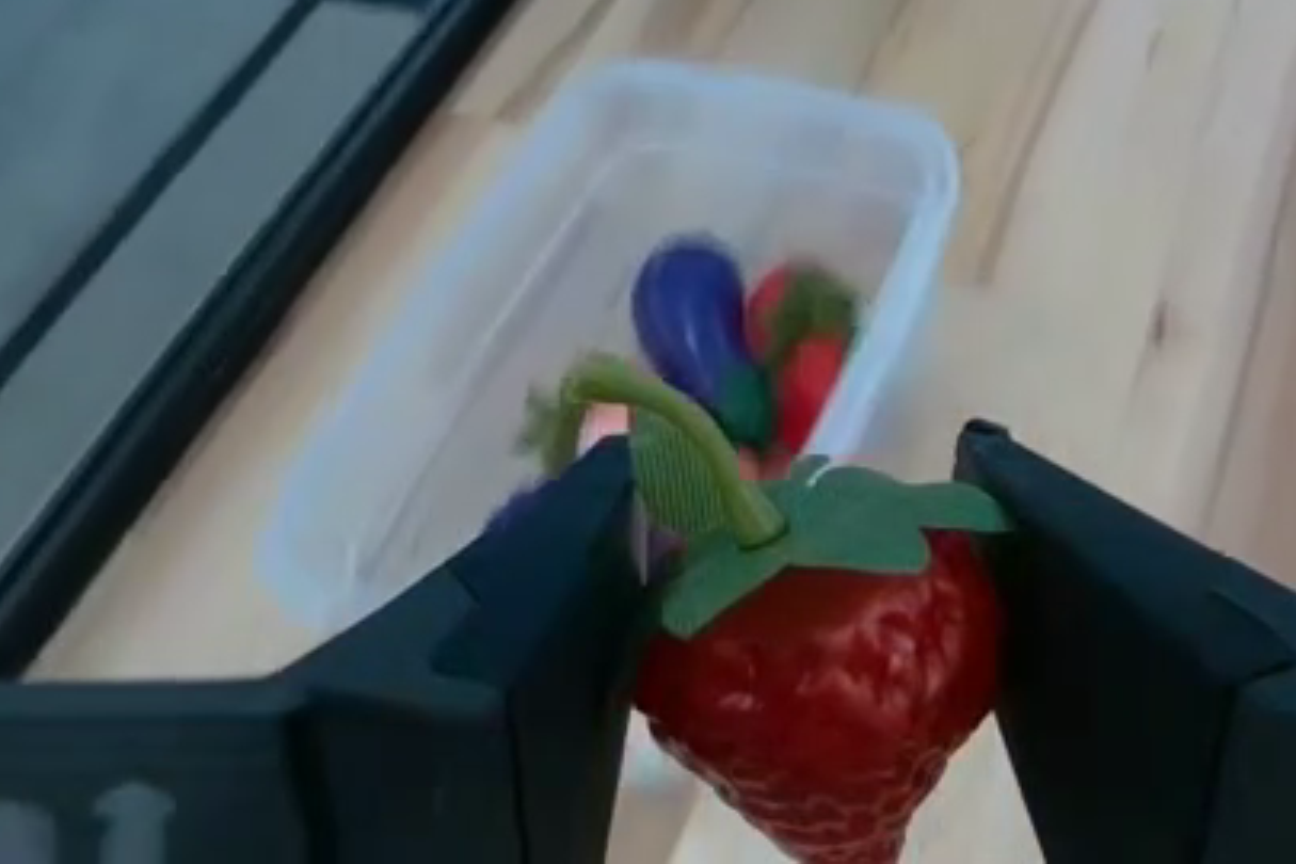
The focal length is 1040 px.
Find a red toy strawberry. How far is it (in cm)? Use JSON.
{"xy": [820, 670], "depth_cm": 8.1}
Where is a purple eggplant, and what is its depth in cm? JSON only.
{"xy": [692, 286], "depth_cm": 31.4}
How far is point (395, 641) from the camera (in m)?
0.064
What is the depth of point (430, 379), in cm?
27.2
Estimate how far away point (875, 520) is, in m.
0.091
